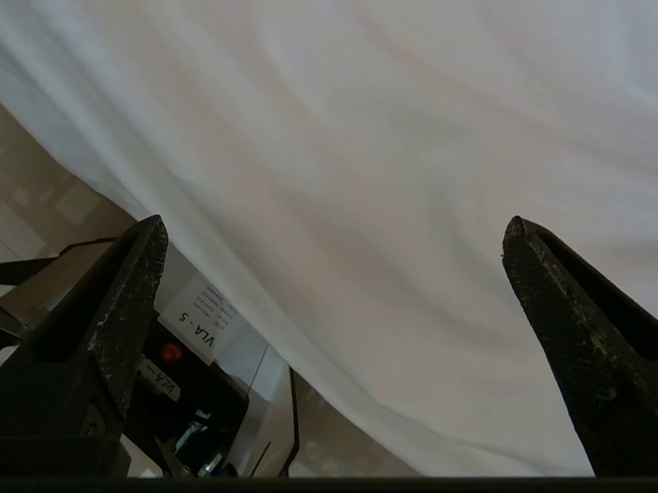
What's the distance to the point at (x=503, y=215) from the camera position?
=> Estimated at 25 cm.
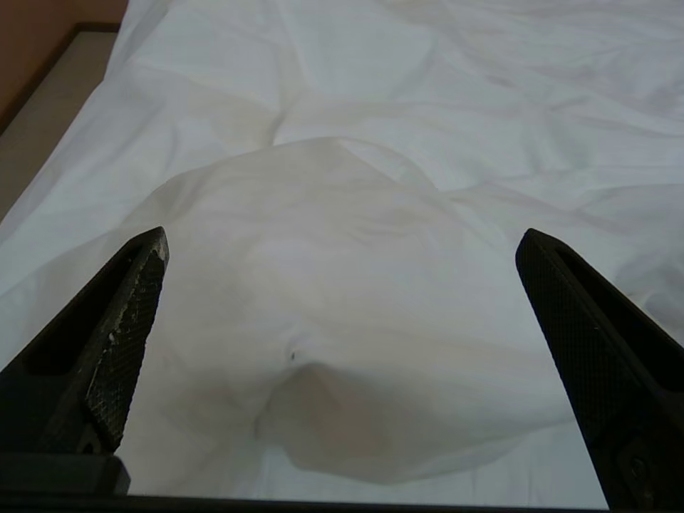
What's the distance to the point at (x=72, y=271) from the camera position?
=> Estimated at 33 cm.
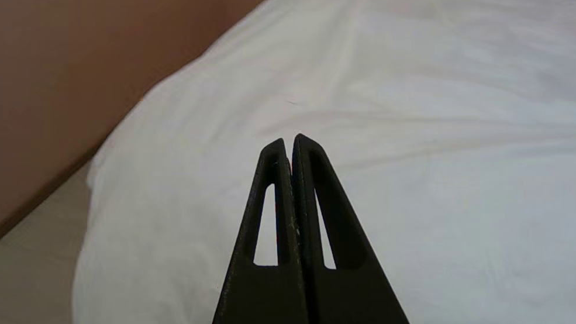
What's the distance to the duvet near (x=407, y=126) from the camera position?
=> Estimated at 43 cm.
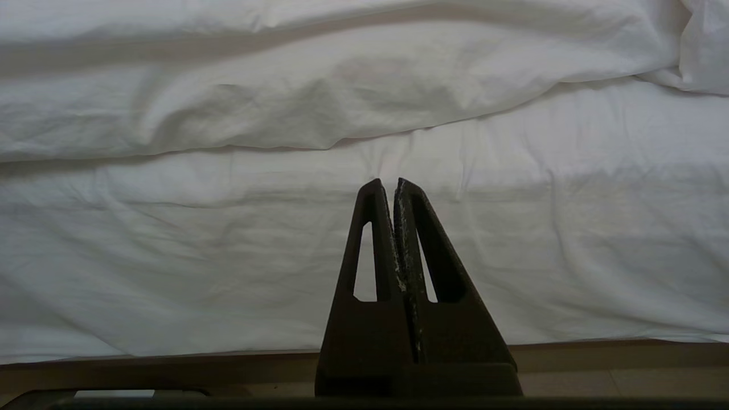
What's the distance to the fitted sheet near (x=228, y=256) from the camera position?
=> Estimated at 35 cm.
